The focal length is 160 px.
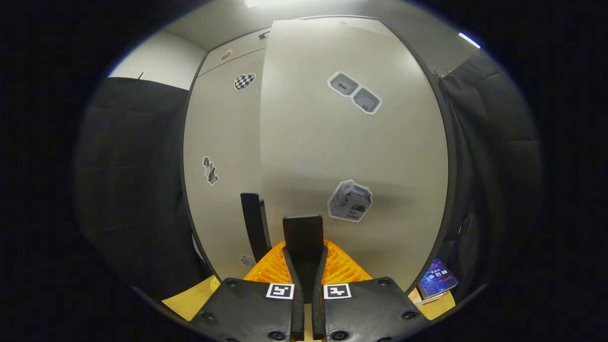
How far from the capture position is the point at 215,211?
0.865 feet

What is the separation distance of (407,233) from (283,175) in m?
0.146

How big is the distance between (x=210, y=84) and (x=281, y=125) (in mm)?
297

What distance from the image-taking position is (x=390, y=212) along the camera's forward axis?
128 mm

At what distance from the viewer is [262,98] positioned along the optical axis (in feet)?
0.482

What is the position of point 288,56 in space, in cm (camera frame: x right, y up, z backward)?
(-1.9, 15.1, -13.7)

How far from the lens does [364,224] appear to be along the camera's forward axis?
0.135 m

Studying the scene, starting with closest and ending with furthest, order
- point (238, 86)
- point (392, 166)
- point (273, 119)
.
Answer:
point (392, 166) → point (273, 119) → point (238, 86)

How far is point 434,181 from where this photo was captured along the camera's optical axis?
0.374ft

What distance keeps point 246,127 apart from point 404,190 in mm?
235

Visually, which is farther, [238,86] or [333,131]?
[238,86]

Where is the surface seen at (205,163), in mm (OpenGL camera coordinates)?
(-194, 18, -266)

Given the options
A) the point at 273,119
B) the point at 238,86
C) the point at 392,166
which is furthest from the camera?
the point at 238,86

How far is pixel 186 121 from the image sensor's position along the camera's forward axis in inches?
11.54

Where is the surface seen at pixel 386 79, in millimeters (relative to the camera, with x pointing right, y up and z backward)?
(80, 104, -115)

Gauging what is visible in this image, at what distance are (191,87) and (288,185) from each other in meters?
0.438

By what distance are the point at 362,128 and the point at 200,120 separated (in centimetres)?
32.3

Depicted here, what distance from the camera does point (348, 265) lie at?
89 mm

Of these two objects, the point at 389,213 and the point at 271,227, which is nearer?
the point at 389,213

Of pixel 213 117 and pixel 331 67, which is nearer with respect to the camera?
pixel 331 67

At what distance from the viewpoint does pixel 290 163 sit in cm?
14.7

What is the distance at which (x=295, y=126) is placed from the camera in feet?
0.465

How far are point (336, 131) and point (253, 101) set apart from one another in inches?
6.78
